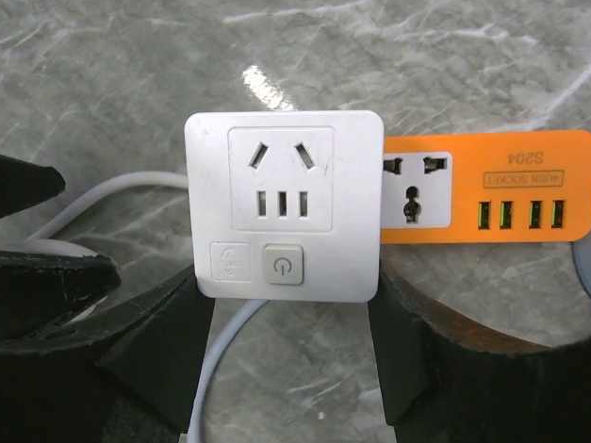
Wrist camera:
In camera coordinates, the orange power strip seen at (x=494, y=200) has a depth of 0.16 m.
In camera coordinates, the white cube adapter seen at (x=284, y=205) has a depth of 0.11 m.
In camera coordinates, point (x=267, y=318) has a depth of 0.21 m.
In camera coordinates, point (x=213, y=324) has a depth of 0.21 m.
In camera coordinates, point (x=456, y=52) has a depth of 0.19 m.
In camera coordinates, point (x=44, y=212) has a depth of 0.23 m.
